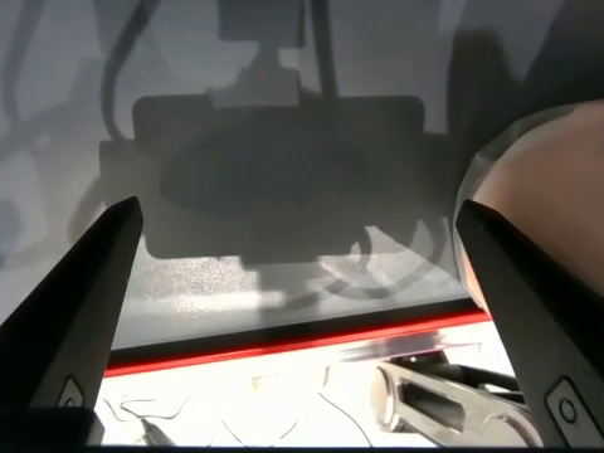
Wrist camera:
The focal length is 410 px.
**Question:** What's the 3D distance point x=587, y=346 to point x=274, y=54 (cm)? Digits only.
**Answer:** 10.8

**Question:** What's the z-distance of point x=350, y=201 from the camera (cm)? Digits only.
**Answer:** 15.1

**Question:** Depth of point x=352, y=225 from the viewer (cm)? Digits only.
**Answer:** 15.4

**Question:** I'd like the distance from the camera to point x=293, y=44. In cm, please. Digits only.
**Answer:** 12.9

**Question:** Quick one: depth of point x=274, y=54 (cm)? Digits only.
**Answer:** 12.9

**Question:** please estimate depth for point x=425, y=22
In cm, please. Digits only.
**Answer:** 13.3

**Question:** How far does the camera sit from point x=28, y=370 (cm)? Digits only.
**Answer:** 6.9

**Question:** depth from camera for point x=587, y=346
In cm, please. Digits only.
**Answer:** 8.1

